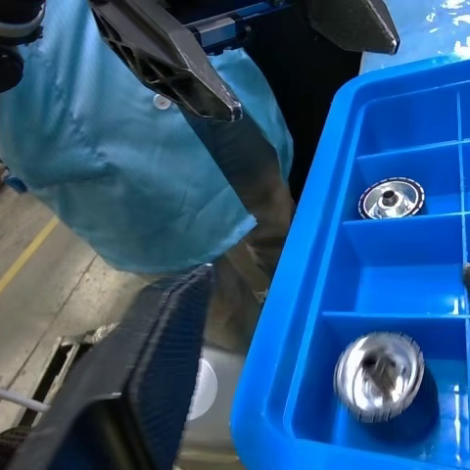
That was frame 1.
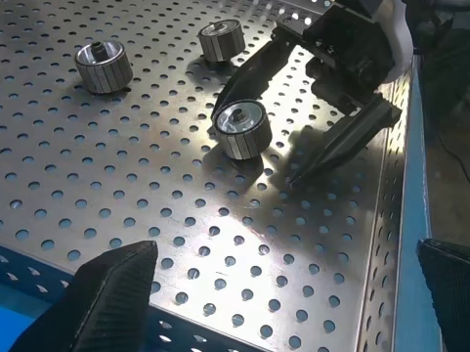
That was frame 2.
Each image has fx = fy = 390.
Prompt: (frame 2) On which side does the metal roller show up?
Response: left

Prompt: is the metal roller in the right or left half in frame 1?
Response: right

